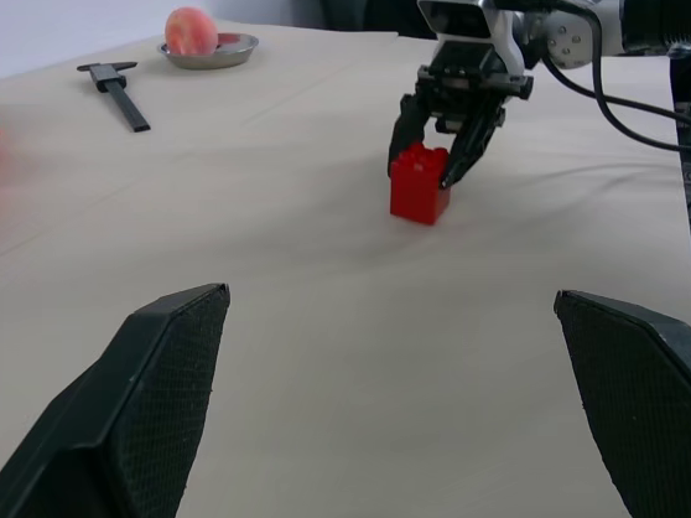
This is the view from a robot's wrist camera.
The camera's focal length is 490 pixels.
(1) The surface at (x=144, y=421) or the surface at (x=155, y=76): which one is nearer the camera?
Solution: The surface at (x=144, y=421).
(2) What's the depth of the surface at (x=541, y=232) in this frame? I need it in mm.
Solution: 322 mm.
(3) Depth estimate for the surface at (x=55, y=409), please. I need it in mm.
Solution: 61 mm.
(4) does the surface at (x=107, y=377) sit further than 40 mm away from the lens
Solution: Yes.
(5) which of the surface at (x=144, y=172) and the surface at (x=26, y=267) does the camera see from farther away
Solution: The surface at (x=144, y=172).
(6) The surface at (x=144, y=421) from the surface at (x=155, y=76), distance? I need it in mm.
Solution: 710 mm.
